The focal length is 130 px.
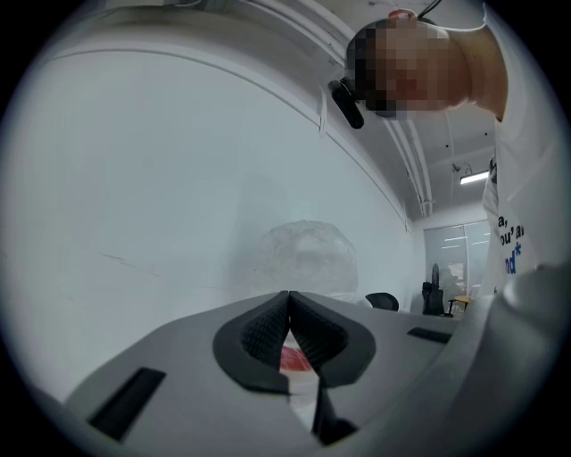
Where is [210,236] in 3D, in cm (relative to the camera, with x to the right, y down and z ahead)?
(-21.4, 3.0, 34.6)

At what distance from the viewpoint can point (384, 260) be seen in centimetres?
108.5

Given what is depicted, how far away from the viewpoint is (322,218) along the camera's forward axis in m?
0.621

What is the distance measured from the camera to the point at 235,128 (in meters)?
0.433

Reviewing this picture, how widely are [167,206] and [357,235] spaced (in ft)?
3.065

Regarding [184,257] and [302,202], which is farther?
[302,202]

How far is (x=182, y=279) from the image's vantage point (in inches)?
11.18

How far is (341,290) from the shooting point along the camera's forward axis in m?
0.236

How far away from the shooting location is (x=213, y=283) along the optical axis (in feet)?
1.076

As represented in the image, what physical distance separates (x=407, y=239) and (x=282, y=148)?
9.126ft

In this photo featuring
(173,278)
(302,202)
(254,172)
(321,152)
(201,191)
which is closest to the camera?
(173,278)

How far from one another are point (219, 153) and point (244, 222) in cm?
25.3

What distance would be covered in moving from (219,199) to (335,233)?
0.335 m

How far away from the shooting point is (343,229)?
70.9cm

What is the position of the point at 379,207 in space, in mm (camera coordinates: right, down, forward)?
(930, -188, 1188)

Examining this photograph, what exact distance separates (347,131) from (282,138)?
35.89 inches

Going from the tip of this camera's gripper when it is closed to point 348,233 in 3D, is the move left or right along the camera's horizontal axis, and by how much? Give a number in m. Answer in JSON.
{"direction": "right", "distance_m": 0.348}

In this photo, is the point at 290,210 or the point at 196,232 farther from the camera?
the point at 290,210

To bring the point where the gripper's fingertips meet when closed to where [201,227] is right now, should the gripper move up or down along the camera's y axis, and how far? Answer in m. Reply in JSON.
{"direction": "up", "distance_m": 0.051}

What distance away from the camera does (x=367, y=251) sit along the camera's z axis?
860 millimetres

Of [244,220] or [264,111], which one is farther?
[264,111]

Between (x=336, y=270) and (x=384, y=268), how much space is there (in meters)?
1.172

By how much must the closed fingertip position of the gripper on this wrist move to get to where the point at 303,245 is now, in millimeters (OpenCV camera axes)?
(21, -21, 120)

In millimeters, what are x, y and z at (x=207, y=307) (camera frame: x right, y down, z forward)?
(-217, 223, 304)

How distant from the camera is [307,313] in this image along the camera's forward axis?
0.079 m

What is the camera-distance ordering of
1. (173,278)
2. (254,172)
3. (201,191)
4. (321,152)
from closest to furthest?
(173,278) < (201,191) < (254,172) < (321,152)

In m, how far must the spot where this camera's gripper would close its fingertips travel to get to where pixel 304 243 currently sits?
0.126
